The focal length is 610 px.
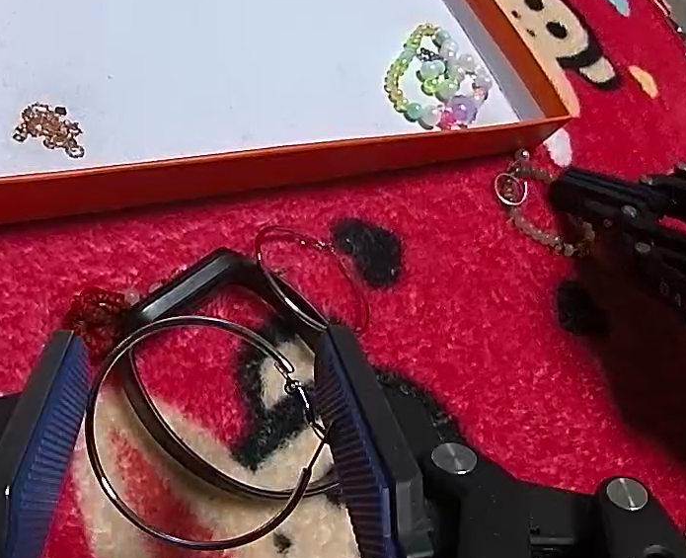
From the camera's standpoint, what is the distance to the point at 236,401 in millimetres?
190

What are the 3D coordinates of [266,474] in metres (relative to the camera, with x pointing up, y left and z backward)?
(-0.062, 0.021, -0.184)

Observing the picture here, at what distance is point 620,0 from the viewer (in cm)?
47.5

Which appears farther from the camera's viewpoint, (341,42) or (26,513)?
(341,42)

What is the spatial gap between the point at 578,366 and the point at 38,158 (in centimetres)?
24.2

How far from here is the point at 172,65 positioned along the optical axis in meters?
0.231

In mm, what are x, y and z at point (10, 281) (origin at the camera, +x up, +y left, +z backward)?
(-3, 103, -170)

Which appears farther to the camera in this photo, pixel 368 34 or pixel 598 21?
pixel 598 21

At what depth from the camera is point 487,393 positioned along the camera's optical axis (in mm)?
234

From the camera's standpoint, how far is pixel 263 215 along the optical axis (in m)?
0.224

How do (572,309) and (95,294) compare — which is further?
(572,309)

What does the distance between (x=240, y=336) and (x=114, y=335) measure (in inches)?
1.69

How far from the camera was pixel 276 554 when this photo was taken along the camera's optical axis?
175mm

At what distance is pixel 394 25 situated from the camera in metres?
0.311

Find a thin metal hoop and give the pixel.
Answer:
(212,437)

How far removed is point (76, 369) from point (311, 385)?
0.104 metres

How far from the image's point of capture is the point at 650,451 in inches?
10.37

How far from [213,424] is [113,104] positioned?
4.89 inches
